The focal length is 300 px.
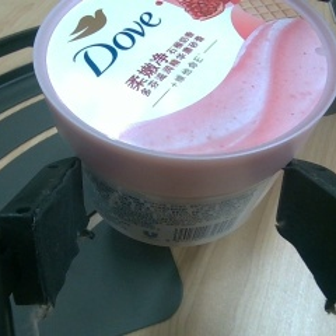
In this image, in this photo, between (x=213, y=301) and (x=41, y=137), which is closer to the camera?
(x=213, y=301)

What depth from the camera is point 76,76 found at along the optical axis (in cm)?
7.9

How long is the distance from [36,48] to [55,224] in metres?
0.050

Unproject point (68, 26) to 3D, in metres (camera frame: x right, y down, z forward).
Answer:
(-0.030, -0.042, 0.088)

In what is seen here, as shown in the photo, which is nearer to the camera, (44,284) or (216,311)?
(44,284)

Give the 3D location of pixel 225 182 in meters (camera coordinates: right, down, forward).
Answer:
(0.014, 0.004, 0.076)

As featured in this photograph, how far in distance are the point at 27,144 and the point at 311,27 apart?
19.2 cm

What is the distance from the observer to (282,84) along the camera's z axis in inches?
3.14

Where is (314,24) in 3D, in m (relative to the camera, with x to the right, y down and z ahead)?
(0.043, -0.042, 0.091)

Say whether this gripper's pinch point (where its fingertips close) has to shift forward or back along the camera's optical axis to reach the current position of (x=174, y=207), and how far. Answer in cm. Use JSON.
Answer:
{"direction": "back", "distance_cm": 3.0}

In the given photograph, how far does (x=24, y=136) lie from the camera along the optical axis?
0.218 meters

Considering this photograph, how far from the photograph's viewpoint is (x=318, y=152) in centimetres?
21.7

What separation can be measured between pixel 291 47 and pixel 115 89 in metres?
0.051

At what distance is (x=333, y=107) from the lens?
0.117 m

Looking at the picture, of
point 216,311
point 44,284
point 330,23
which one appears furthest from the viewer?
point 330,23

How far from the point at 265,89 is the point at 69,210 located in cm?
6.2

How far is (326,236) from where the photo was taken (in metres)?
0.077

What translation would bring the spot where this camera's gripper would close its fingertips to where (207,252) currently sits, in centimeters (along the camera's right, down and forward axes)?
(1.8, 4.1, 6.1)

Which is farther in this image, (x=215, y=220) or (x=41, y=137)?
(x=41, y=137)

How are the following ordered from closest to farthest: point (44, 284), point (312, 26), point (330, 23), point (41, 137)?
point (44, 284)
point (312, 26)
point (41, 137)
point (330, 23)

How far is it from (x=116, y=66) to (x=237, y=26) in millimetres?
38

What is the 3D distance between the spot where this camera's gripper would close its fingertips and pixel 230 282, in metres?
0.081

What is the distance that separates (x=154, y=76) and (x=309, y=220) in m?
0.057

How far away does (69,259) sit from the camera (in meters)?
0.084

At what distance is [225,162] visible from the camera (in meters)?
0.068

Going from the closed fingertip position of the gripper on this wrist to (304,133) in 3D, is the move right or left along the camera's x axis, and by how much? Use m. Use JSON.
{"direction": "right", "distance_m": 0.029}

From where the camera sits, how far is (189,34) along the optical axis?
0.087 metres
